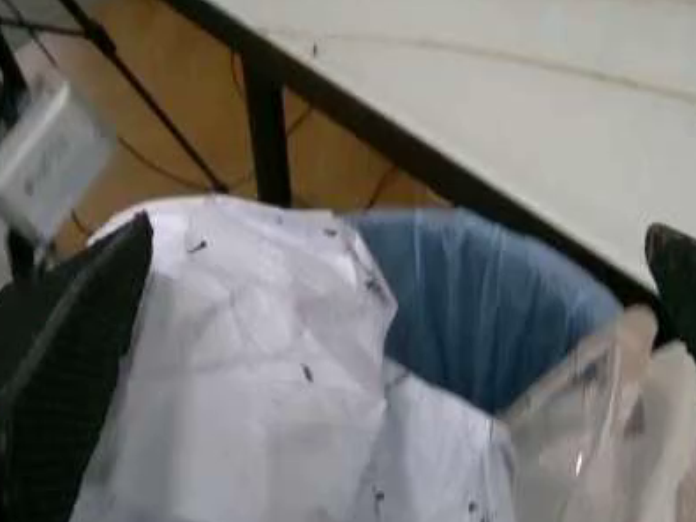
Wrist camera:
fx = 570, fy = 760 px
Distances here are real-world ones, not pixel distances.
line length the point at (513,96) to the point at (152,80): 76 in.
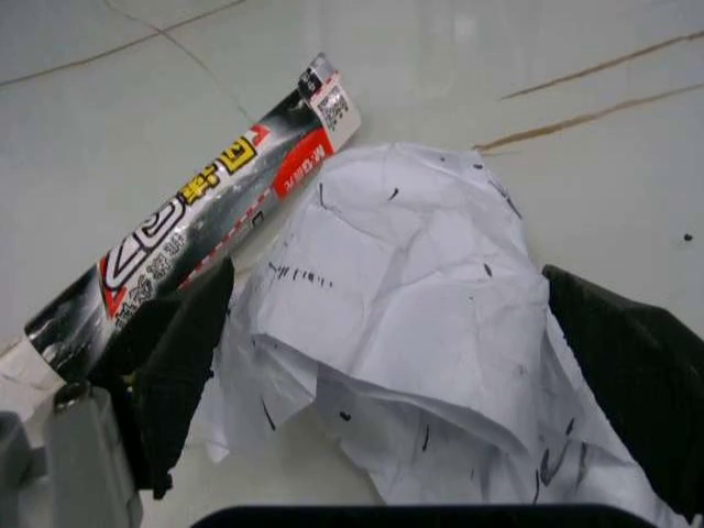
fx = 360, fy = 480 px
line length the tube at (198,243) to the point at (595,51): 9 in.
